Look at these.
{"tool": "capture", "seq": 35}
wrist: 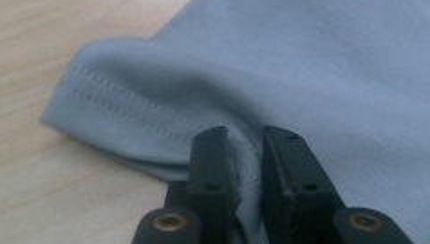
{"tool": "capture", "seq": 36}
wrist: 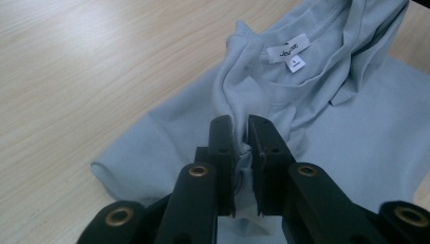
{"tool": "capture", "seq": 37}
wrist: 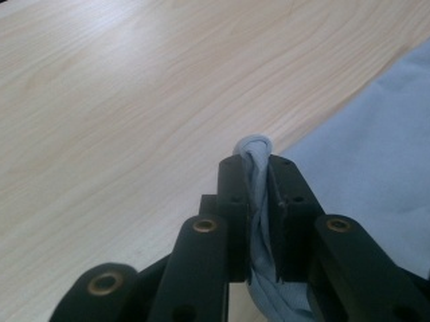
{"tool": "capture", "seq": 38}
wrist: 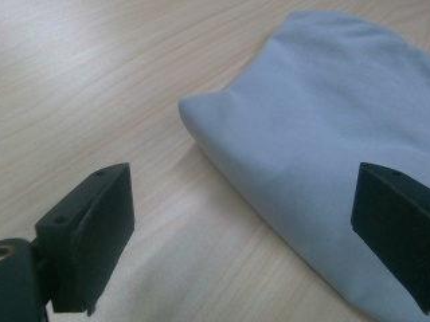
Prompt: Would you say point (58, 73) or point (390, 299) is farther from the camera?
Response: Measured from the camera, the farther of point (58, 73) and point (390, 299) is point (58, 73).

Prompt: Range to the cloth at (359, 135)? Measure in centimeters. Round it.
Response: The z-distance from the camera to the cloth at (359, 135) is 19cm.

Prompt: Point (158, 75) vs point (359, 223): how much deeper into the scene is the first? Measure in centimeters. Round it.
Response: Along the depth axis, point (158, 75) lies beyond point (359, 223) by 11cm.

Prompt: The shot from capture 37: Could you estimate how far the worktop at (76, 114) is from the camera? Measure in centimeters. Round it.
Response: The photo places the worktop at (76, 114) at a depth of 25cm.

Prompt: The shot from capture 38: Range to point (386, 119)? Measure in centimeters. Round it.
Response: Point (386, 119) has a depth from the camera of 19cm.

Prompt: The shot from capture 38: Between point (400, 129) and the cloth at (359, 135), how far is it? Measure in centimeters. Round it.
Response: Straight-line distance, the cloth at (359, 135) to point (400, 129): 3cm.

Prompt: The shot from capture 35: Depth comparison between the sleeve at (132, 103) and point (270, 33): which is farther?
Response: Measured from the camera, the farther of the sleeve at (132, 103) and point (270, 33) is point (270, 33).

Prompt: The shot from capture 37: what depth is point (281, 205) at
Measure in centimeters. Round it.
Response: The camera depth at point (281, 205) is 8cm.

